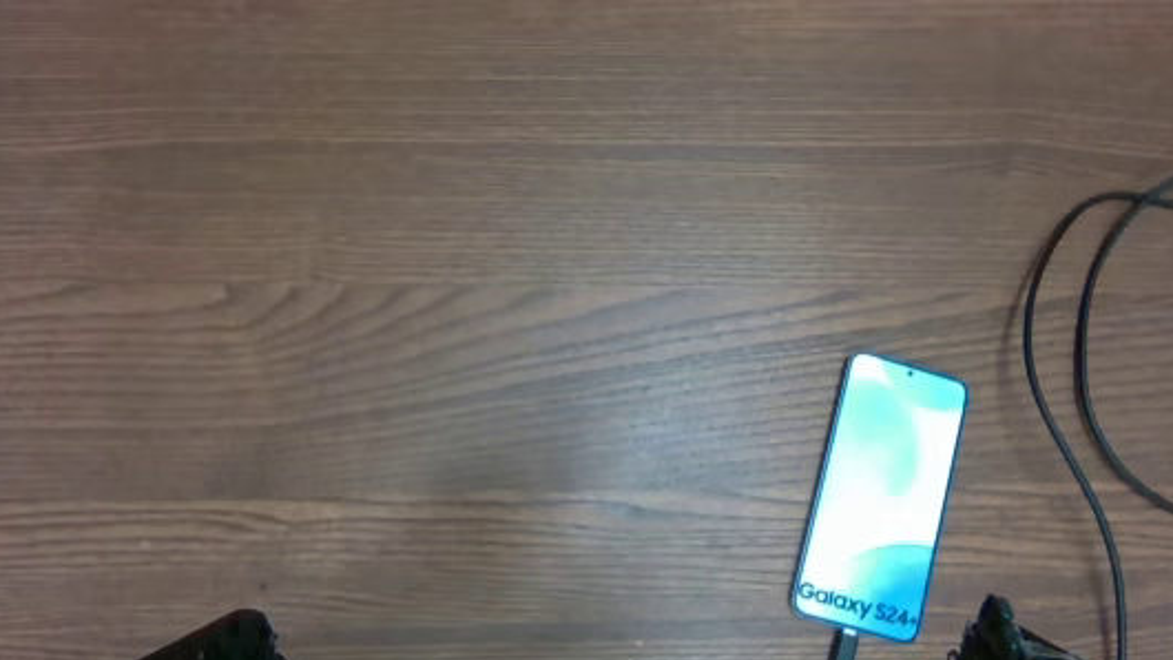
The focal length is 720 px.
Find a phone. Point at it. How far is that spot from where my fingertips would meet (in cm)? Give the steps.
Where the fingertips would meet: at (623, 654), depth: about 9.5 cm
Phone: at (897, 430), depth: about 42.3 cm
Ahead = object depth - fingertip depth = 42.3 - 9.5 = 32.8 cm
Right of the fingertips: about 15.8 cm
Down from the fingertips: about -1.6 cm
Straight-line distance = sqrt(ahead^2 + right^2 + down^2) = sqrt(32.8^2 + 15.8^2 + (-1.6)^2) = 36.4 cm
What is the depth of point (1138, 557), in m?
0.43
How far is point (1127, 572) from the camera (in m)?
0.43
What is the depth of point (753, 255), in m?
0.44
